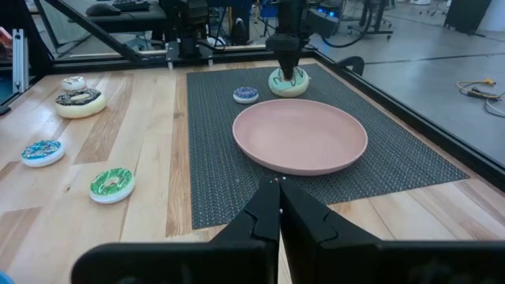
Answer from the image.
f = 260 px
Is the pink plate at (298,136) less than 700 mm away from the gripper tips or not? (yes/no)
Yes
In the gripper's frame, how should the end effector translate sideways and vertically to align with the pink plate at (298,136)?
Right by 59 mm; down by 75 mm
